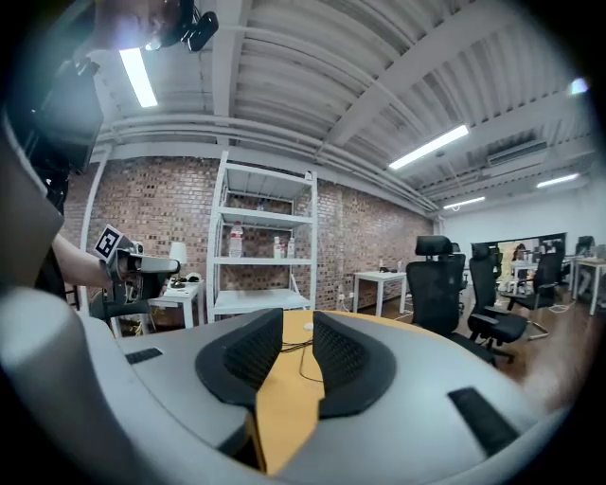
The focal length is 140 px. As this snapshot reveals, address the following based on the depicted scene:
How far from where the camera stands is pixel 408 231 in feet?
10.006

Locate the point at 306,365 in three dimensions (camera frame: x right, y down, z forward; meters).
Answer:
(0.014, 0.356, 0.336)

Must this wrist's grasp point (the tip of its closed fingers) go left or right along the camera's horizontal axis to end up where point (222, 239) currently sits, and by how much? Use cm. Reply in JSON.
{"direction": "left", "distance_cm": 92.4}

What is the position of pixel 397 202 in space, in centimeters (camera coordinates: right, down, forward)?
(221.1, -90.0, 289.1)

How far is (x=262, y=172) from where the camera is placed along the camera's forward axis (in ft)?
3.968

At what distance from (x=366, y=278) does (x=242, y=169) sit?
2.134 metres

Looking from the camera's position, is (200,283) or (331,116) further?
(331,116)

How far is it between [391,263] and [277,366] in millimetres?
3064

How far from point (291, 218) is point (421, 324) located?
1353 mm

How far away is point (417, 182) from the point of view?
2776 mm

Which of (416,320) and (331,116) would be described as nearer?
(416,320)

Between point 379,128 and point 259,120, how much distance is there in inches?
67.41

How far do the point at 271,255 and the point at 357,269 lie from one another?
1465mm

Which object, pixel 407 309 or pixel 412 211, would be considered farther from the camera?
pixel 412 211

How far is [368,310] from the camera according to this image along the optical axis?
7.380 ft

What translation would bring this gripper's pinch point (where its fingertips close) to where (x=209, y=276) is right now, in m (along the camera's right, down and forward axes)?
(-0.690, 0.213, 0.862)

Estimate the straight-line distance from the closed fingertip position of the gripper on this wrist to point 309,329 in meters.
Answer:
0.546

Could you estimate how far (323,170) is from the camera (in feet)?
7.161

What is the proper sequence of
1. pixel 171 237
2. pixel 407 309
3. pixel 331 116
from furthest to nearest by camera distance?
pixel 407 309, pixel 331 116, pixel 171 237

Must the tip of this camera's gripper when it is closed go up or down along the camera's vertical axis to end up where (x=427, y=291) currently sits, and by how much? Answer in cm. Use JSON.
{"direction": "down", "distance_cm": 30.3}

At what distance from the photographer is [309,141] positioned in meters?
1.594

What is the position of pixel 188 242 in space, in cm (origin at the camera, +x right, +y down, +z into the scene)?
(-131.7, 2.1, 142.9)

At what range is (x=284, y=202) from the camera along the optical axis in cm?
190.1

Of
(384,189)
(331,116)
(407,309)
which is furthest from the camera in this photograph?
(384,189)

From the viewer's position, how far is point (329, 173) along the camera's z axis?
87.33 inches

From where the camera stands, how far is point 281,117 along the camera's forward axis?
5.091 ft

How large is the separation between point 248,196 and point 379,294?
2218 mm
